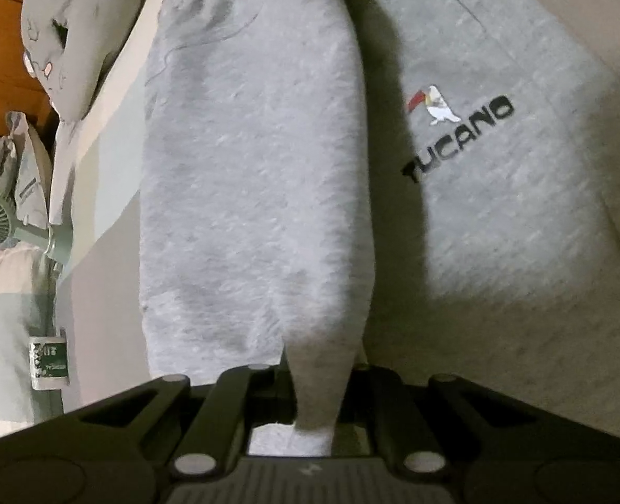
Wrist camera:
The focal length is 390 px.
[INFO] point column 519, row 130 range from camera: 10.3 cm.
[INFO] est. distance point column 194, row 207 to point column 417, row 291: 13.4 cm.
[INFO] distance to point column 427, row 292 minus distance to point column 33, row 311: -43.7 cm.
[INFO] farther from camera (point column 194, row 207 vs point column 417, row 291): Point column 194, row 207.
